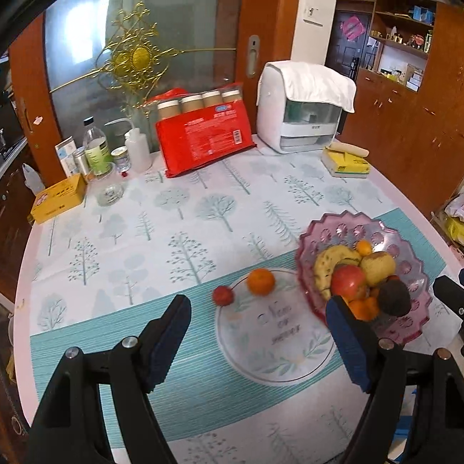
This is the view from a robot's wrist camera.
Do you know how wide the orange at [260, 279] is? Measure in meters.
It's about 0.045 m across.
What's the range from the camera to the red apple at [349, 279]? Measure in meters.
It's 0.324 m away.
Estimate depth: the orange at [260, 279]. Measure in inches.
13.5 in, roughly.
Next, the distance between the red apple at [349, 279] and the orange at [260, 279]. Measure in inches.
Just about 5.7 in.
